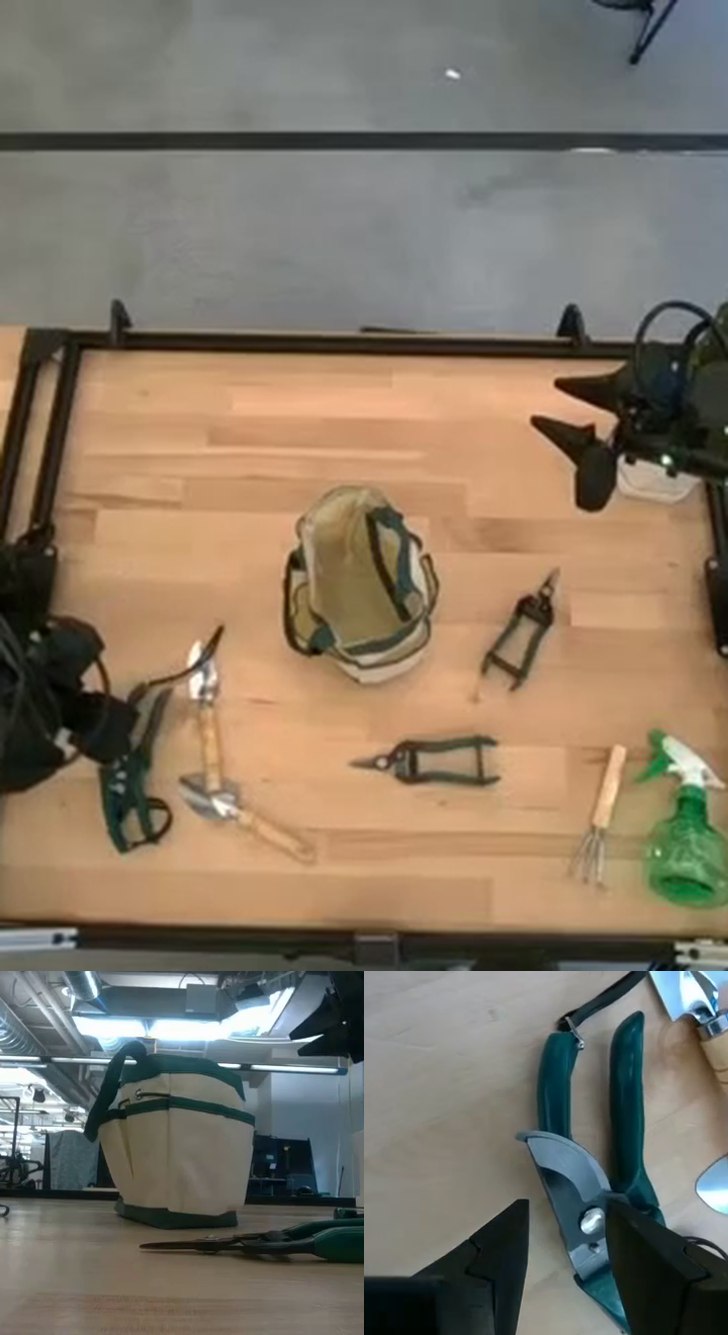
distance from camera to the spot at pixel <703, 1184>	19 cm
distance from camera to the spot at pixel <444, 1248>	15 cm
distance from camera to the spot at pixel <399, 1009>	12 cm
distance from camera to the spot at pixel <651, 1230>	8 cm
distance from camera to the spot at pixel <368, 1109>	12 cm
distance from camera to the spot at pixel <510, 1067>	14 cm
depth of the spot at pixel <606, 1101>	16 cm
